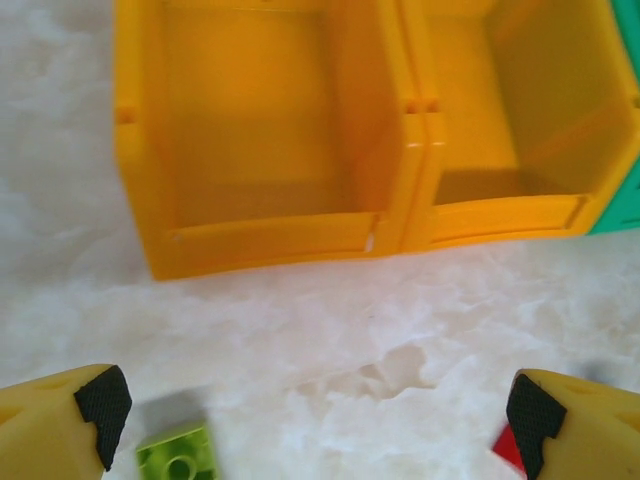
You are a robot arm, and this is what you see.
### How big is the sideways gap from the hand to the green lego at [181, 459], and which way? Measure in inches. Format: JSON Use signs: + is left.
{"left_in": 2.4}

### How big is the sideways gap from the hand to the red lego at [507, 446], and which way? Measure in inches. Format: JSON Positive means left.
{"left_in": -4.3}

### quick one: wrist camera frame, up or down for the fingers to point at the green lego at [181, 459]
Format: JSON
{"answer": "down"}

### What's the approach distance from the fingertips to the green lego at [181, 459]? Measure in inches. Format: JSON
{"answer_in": 1.7}

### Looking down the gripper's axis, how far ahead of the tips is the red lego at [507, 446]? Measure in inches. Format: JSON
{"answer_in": 3.1}

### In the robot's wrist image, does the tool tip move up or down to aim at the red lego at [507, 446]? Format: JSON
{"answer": "down"}

